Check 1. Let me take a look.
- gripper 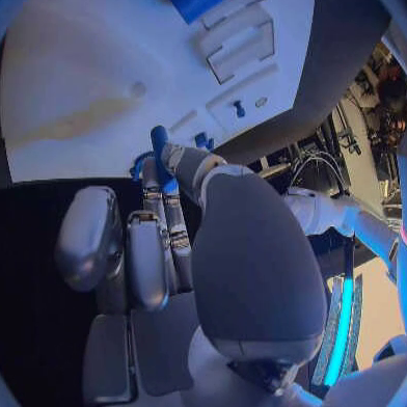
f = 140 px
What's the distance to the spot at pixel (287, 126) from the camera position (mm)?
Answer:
361
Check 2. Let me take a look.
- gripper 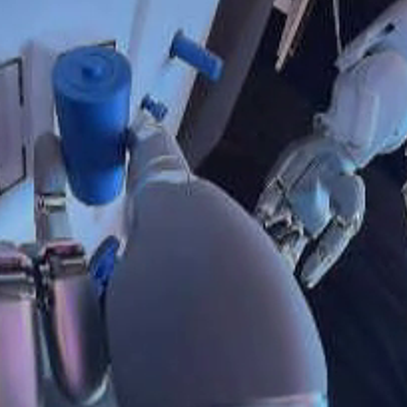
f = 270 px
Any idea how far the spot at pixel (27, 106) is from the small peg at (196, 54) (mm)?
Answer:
142
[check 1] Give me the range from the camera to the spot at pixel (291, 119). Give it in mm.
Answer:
325
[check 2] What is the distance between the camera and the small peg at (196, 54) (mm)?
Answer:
208
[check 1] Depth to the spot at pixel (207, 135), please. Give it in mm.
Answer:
261
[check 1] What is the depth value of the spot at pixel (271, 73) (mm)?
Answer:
151
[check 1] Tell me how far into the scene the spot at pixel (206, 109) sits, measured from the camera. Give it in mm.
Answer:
191
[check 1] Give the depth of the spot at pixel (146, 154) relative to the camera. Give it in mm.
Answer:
237
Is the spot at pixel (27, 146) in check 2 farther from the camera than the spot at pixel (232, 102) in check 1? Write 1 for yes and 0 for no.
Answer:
0
